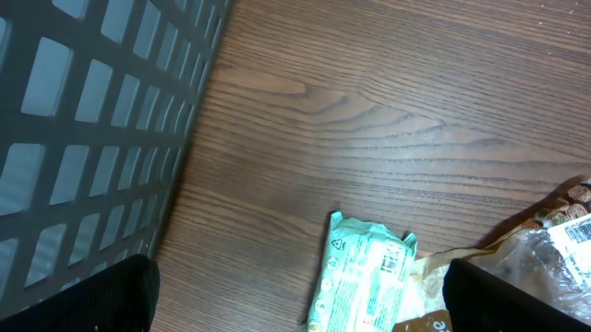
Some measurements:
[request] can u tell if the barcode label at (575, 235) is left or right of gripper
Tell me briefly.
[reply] Right for the barcode label at (575, 235).
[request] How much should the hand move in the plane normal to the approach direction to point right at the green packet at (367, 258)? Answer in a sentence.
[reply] The in-plane displacement from the gripper axis to the green packet at (367, 258) amounts to 0.062m to the right and 0.113m down.
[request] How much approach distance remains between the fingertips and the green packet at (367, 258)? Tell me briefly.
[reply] Close to 0.126m.
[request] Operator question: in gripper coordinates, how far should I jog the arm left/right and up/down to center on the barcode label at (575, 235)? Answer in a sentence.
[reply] Move the gripper 0.220m to the right and 0.079m down.
